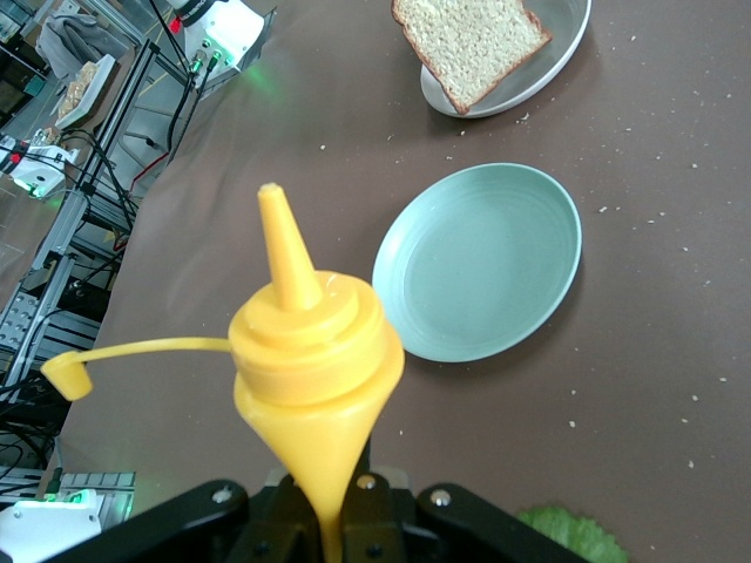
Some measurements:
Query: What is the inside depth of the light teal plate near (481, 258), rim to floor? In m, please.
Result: 0.022 m.
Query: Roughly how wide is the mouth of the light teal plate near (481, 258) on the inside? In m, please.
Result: 0.185 m.
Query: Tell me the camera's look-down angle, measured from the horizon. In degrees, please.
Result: 45°.
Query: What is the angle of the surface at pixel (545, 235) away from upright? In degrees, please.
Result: 75°.
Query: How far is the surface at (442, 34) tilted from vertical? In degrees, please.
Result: 49°.
